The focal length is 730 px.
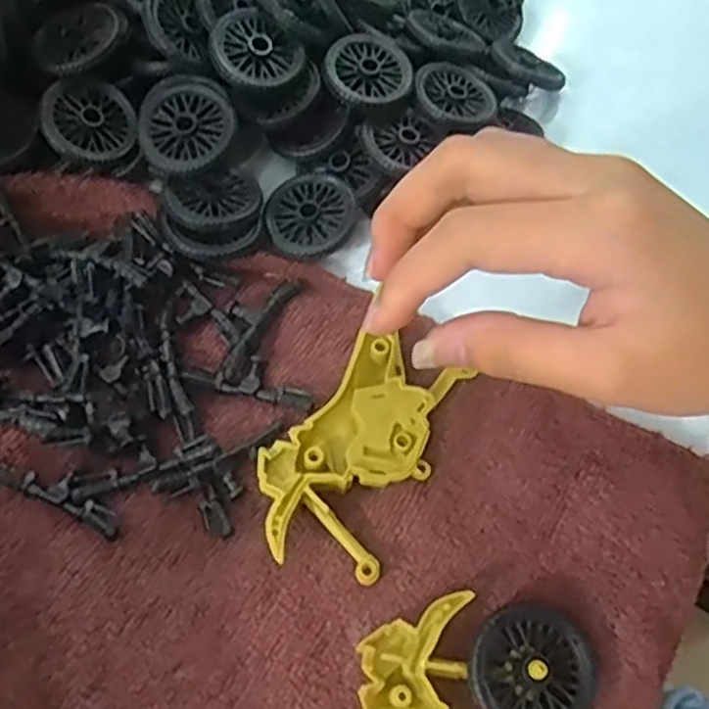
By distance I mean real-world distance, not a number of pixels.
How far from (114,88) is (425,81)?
12.9 centimetres

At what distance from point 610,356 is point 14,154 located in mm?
236

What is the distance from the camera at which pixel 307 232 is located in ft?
0.955

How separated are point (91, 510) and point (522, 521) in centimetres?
14.4

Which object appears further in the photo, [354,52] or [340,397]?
[354,52]

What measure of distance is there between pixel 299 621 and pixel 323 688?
2.1cm

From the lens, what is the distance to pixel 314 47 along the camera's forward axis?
30.2 cm

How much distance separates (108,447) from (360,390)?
0.088 m

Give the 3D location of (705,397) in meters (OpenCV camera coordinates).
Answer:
(0.098, 0.012, 0.204)

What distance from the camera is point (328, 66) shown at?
300 millimetres

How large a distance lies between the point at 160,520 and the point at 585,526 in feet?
0.468

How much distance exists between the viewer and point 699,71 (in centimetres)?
37.2

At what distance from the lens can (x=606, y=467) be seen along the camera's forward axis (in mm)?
255

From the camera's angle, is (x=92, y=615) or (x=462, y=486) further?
(x=462, y=486)

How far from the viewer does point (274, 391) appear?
0.261m

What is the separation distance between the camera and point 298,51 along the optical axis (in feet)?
0.983

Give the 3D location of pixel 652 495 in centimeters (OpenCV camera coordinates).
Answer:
(10.2, 4.8, 25.0)

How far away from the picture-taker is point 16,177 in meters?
0.289

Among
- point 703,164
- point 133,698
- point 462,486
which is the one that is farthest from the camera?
point 703,164

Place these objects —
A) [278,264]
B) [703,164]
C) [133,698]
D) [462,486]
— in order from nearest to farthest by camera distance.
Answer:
[133,698] → [462,486] → [278,264] → [703,164]

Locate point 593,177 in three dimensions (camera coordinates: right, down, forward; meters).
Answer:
(0.066, -0.049, 0.201)

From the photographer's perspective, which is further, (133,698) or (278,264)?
(278,264)

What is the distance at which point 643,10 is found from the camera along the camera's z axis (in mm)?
386
